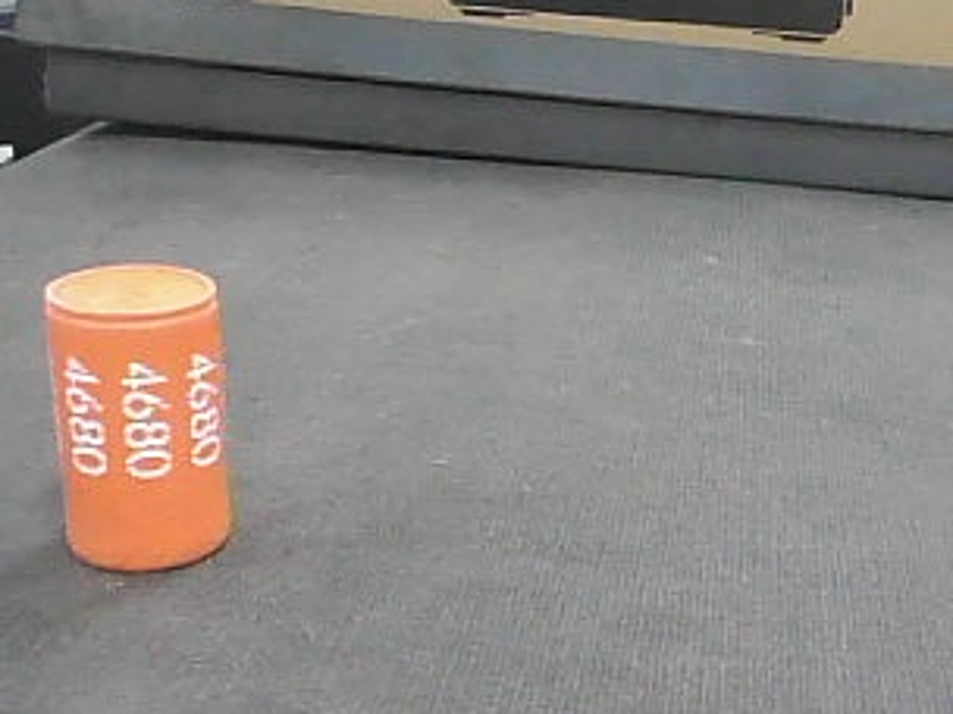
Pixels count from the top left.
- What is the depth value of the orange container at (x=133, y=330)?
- About 42.0 cm
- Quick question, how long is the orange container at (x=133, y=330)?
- About 9.0 cm
